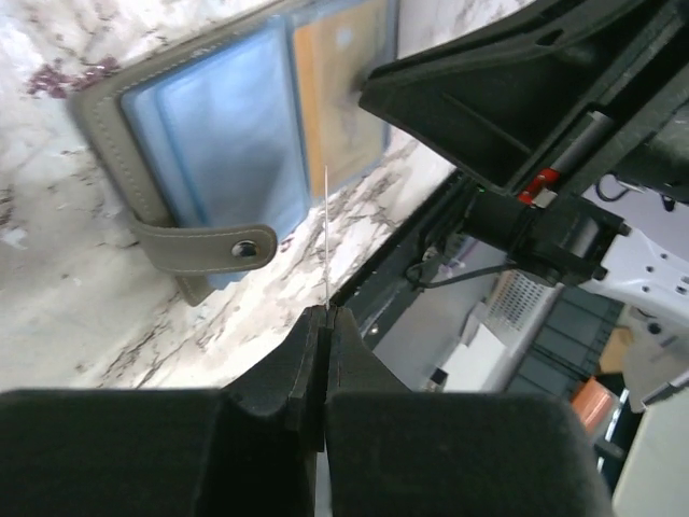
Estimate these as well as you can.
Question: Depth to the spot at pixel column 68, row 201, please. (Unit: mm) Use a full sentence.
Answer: Along the camera's viewing axis, the spot at pixel column 68, row 201 is 133 millimeters out.

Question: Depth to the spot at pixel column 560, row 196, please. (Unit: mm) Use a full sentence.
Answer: Along the camera's viewing axis, the spot at pixel column 560, row 196 is 187 millimeters out.

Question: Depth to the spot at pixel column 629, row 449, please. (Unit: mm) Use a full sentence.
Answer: Along the camera's viewing axis, the spot at pixel column 629, row 449 is 2333 millimeters out.

